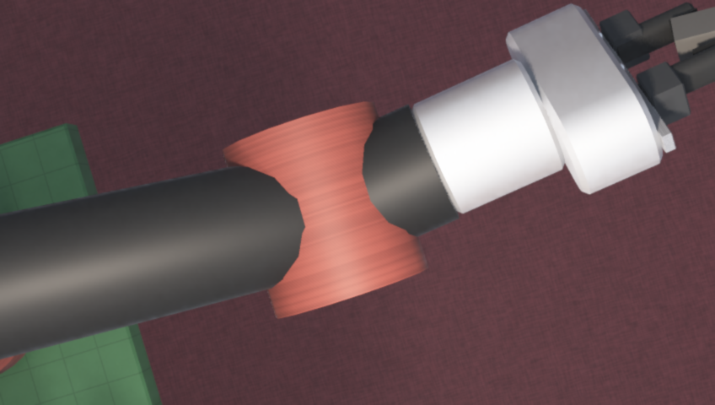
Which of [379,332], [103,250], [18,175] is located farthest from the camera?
[379,332]

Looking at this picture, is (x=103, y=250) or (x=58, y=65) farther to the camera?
(x=58, y=65)

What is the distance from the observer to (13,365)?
88.6cm

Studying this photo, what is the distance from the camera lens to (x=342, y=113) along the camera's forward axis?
24.97 inches

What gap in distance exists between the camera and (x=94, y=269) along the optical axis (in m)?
0.574

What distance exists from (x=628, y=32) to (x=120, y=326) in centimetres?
32.9

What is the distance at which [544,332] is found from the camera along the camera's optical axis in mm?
1719

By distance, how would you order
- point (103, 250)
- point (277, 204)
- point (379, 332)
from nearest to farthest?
1. point (103, 250)
2. point (277, 204)
3. point (379, 332)

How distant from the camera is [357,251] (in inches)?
24.64

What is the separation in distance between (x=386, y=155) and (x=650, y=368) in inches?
46.68

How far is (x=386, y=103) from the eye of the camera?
1737 millimetres

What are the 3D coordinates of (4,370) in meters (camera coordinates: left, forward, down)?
(0.272, 0.882, 0.130)

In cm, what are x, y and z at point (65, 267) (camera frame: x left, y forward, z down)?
(14.5, 56.7, 3.2)

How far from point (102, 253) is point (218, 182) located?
0.078 meters

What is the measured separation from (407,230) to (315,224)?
0.183 feet

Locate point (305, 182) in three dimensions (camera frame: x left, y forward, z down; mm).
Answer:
(28, 626, -11)

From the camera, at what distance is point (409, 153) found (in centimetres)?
63.0

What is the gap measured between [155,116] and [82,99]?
0.389 ft

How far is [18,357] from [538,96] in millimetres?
470

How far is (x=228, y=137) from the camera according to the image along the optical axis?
5.759ft

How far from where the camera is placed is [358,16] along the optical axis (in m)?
1.740

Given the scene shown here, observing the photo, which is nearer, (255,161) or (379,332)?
(255,161)
